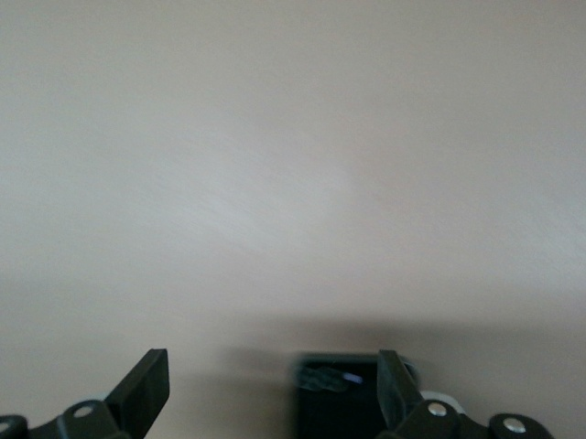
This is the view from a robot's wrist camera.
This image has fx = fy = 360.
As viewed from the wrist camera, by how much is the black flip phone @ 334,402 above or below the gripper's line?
down by 0.041 meters
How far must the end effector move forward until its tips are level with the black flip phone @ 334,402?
0.030 meters
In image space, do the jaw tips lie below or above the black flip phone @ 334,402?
above
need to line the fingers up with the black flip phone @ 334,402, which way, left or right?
right
